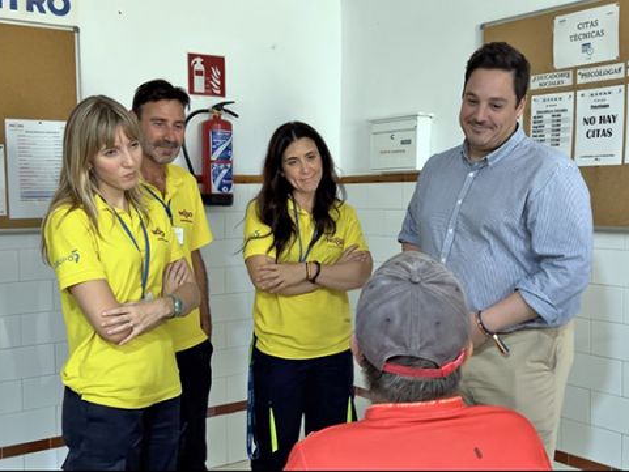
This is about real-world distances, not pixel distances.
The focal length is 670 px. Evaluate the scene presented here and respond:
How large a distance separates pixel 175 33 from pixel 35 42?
68 cm

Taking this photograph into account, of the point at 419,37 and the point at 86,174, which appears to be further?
the point at 419,37

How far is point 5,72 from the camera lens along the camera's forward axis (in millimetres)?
2901

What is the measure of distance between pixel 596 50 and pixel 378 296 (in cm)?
195

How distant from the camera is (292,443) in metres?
2.52

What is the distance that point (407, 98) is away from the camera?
356 centimetres

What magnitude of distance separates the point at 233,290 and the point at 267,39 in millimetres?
1380

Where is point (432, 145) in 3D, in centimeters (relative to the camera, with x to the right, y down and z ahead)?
(60, -46, 341)

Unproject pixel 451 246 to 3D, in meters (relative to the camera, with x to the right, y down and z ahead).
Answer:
(0.41, 0.03, 2.00)

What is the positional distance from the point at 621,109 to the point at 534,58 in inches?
19.2

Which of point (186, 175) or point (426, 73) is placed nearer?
point (186, 175)

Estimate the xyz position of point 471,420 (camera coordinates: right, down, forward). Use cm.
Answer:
(26, 30, 109)

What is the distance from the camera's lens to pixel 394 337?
1.11 m

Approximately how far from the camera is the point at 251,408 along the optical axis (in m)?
2.57

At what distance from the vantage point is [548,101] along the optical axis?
2.77m

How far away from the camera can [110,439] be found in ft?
6.02

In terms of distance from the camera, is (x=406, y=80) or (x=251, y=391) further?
(x=406, y=80)

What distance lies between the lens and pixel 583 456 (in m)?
2.68

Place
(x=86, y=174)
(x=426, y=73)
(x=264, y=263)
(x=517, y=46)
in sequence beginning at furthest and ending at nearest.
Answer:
(x=426, y=73) → (x=517, y=46) → (x=264, y=263) → (x=86, y=174)

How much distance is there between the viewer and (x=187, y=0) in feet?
11.2

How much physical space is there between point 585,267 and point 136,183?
1.30m

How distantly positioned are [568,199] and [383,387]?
0.96 meters

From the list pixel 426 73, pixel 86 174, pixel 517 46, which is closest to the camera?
pixel 86 174
